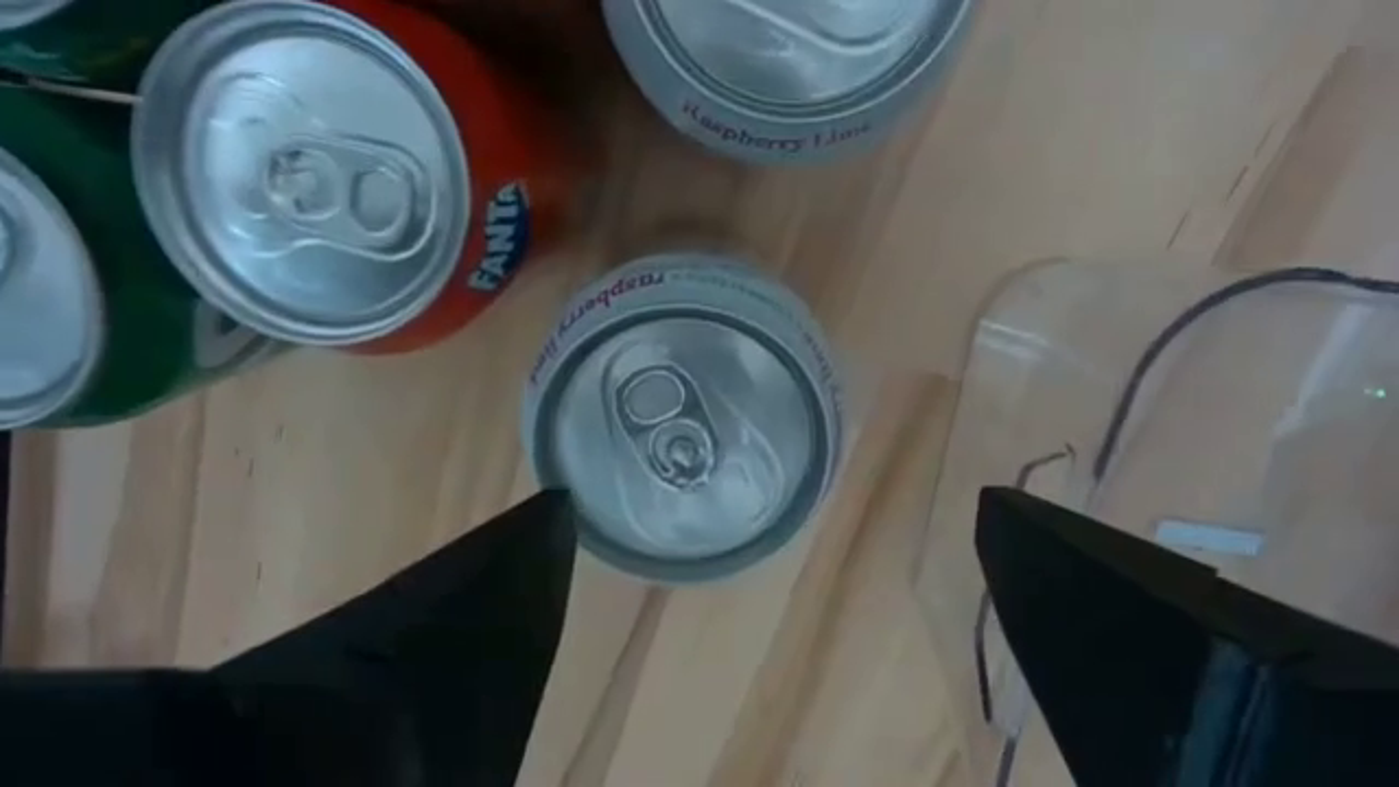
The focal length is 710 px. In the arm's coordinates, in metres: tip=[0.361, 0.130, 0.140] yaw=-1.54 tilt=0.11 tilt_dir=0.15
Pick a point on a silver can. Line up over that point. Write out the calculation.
Silver can: pixel (687, 416)
Where the gripper would land: (761, 477)
Error right in the image ≈ -0.013 m
Error up in the image ≈ 0.012 m
Image right, in the arm's axes = (cos(yaw), sin(yaw)) = (cos(-1.54), sin(-1.54)) = (0.031, -1.000)
Image up, in the arm's axes = (-sin(yaw), cos(yaw)) = (1.000, 0.031)
Move = error right * image right + error up * image up = -0.013 * (0.031, -1.000) + 0.012 * (1.000, 0.031) = (0.012, 0.013) m
Target = tip + move = (0.361, 0.130) + (0.012, 0.013) = (0.373, 0.143) m
Length of the move = sqrt(0.012^2 + 0.013^2) = 0.018 m
Lined up already (within 0.02 m)? 0.018 < 0.02, so yes
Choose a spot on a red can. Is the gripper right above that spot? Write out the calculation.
Red can: pixel (328, 178)
Where the gripper would land: (761, 477)
Error right in the image ≈ -0.070 m
Error up in the image ≈ 0.053 m
Image right, in the arm's axes = (cos(yaw), sin(yaw)) = (cos(-1.54), sin(-1.54)) = (0.031, -1.000)
Image up, in the arm's axes = (-sin(yaw), cos(yaw)) = (1.000, 0.031)
Move = error right * image right + error up * image up = -0.070 * (0.031, -1.000) + 0.053 * (1.000, 0.031) = (0.051, 0.072) m
Target = tip + move = (0.361, 0.130) + (0.051, 0.072) = (0.412, 0.202) m
Length of the move = sqrt(0.051^2 + 0.072^2) = 0.088 m
Lined up (within 0.02 m)? 0.088 >= 0.02, so no
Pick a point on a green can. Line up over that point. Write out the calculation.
Green can: pixel (53, 285)
Where the gripper would land: (761, 477)
Error right in the image ≈ -0.121 m
Error up in the image ≈ 0.037 m
Image right, in the arm's axes = (cos(yaw), sin(yaw)) = (cos(-1.54), sin(-1.54)) = (0.031, -1.000)
Image up, in the arm's axes = (-sin(yaw), cos(yaw)) = (1.000, 0.031)
Move = error right * image right + error up * image up = -0.121 * (0.031, -1.000) + 0.037 * (1.000, 0.031) = (0.033, 0.122) m
Target = tip + move = (0.361, 0.130) + (0.033, 0.122) = (0.394, 0.252) m
Length of the move = sqrt(0.033^2 + 0.122^2) = 0.126 m
Lined up already (within 0.02 m)? 0.126 >= 0.02, so no
